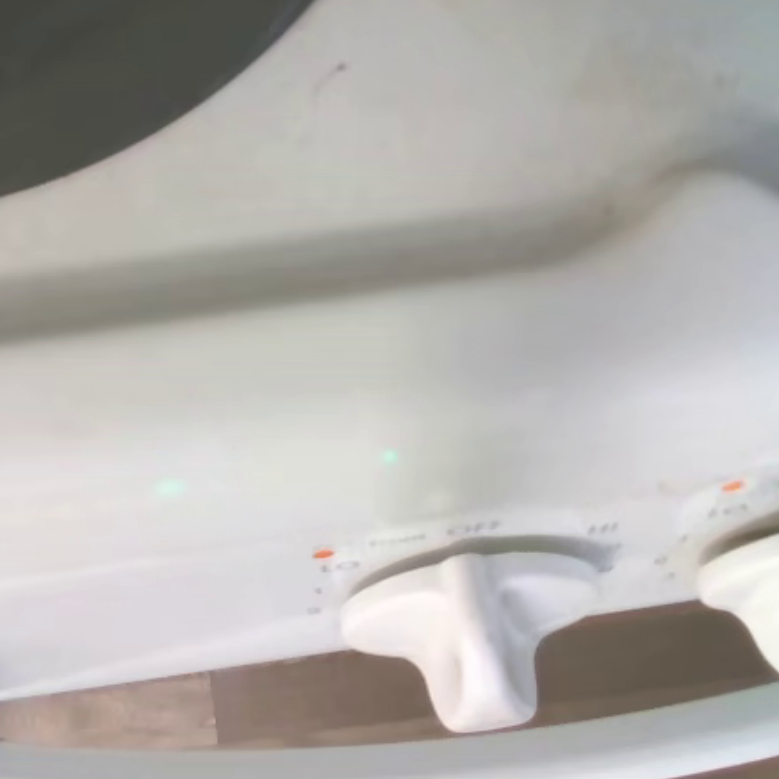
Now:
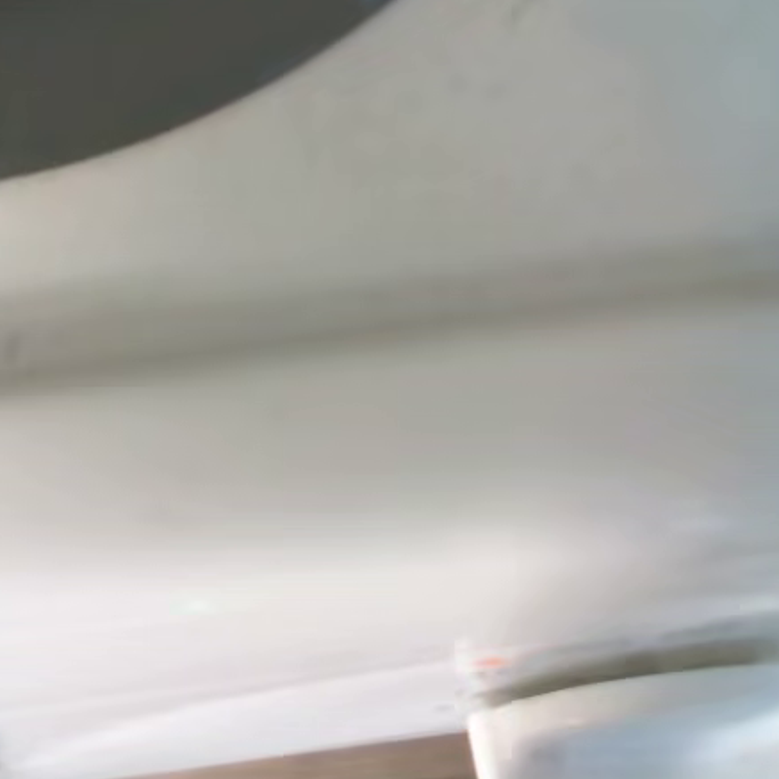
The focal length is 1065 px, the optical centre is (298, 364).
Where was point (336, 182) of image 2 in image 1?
[196, 204]
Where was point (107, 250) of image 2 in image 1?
[38, 252]
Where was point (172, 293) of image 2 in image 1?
[82, 281]
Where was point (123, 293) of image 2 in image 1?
[49, 282]
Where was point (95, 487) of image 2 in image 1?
[23, 409]
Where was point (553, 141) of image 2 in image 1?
[346, 174]
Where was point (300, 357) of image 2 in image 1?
[165, 322]
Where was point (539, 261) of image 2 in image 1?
[337, 257]
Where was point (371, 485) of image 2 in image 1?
[211, 407]
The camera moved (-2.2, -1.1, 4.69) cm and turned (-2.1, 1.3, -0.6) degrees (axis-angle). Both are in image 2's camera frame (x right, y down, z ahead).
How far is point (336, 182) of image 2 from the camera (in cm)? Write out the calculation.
In image 1: (196, 204)
Lens distortion: small
Corrected for the turn = (196, 204) rotated by (2.1, -1.3, 0.6) degrees = (173, 162)
Disparity in x = 173 - 336 = -163 px
Pixels from centre = 173 - 298 = -125 px
Depth = (focal length * move right - pixels from centre * move ahead) / disparity = (1065 * (-2.2) - (-125) * 4.69) / (-163) = (-2343 - (-586.25)) / (-163) = -1756.75 / (-163) = 10.8 cm
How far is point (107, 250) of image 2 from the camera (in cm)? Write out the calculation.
In image 1: (38, 252)
Lens distortion: small
Corrected for the turn = (38, 252) rotated by (2.1, -1.3, 0.6) degrees = (12, 209)
Disparity in x = 12 - 107 = -95 px
Pixels from centre = 12 - 298 = -286 px
Depth = (focal length * move right - pixels from centre * move ahead) / disparity = (1065 * (-2.2) - (-286) * 4.69) / (-95) = (-2343 - (-1341.34)) / (-95) = -1001.66 / (-95) = 10.5 cm
